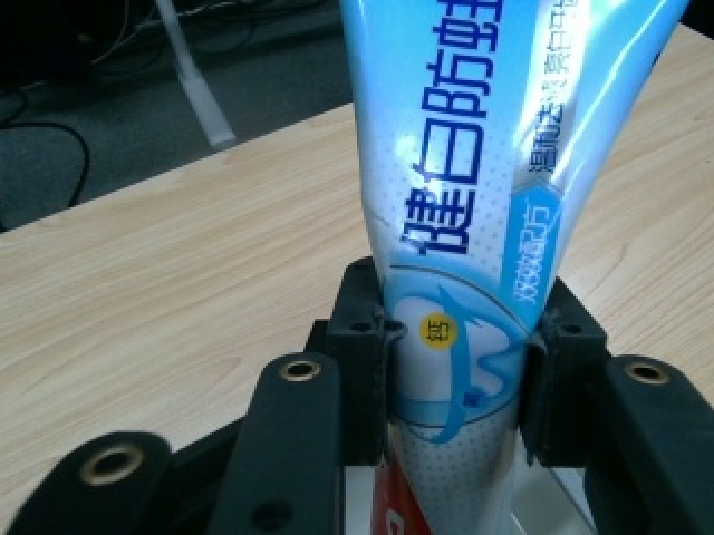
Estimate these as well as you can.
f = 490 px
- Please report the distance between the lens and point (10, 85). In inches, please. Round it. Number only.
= 61
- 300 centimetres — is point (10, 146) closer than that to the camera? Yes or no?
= Yes.
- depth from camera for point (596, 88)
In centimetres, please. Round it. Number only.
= 7
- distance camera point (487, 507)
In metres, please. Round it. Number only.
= 0.09
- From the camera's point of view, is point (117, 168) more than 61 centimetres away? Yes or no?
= Yes.
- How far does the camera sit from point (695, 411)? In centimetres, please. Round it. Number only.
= 6
